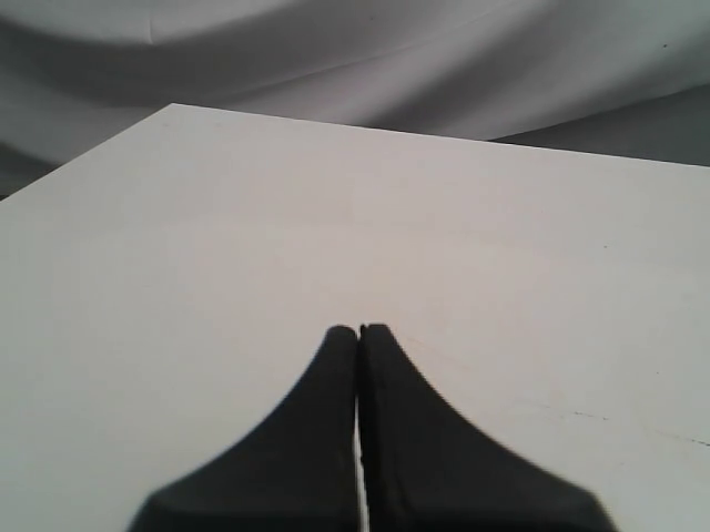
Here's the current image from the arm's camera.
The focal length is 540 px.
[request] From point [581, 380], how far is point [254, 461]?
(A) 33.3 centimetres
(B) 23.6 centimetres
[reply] (A) 33.3 centimetres
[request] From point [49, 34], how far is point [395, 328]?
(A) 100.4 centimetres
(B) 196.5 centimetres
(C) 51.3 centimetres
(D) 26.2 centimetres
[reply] (A) 100.4 centimetres
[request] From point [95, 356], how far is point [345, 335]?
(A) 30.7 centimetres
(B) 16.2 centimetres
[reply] (A) 30.7 centimetres
